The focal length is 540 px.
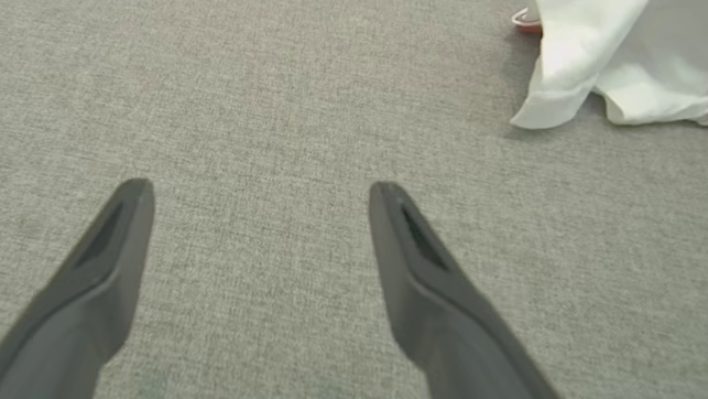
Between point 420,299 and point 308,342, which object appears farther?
point 308,342

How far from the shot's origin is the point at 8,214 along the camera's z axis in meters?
0.156

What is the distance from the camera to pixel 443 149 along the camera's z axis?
219 mm

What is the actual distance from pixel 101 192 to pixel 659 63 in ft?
0.758

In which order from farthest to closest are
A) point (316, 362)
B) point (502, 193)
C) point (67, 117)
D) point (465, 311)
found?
point (502, 193) → point (67, 117) → point (316, 362) → point (465, 311)

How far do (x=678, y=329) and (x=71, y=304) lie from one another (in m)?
0.189

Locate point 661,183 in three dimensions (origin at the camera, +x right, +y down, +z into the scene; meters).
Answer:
(0.118, -0.007, 0.235)

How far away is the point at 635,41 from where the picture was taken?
24.1cm

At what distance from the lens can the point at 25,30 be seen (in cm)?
21.3

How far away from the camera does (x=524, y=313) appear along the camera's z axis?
0.182 metres

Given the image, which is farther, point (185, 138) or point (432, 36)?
point (432, 36)

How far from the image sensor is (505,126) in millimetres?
238

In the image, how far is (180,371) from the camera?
0.144 meters

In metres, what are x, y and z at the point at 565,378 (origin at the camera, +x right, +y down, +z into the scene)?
(0.060, 0.052, 0.172)

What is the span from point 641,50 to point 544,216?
0.300 feet

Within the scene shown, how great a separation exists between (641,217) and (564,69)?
0.201ft

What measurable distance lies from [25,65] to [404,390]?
0.620ft

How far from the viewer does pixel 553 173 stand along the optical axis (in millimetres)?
225

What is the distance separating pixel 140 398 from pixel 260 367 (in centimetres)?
3.4

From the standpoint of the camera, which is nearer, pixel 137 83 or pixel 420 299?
pixel 420 299

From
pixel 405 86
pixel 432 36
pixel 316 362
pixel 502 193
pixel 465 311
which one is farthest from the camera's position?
pixel 432 36

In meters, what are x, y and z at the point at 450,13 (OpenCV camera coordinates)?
(0.050, -0.098, 0.293)

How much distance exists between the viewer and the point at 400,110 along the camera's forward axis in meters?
0.229
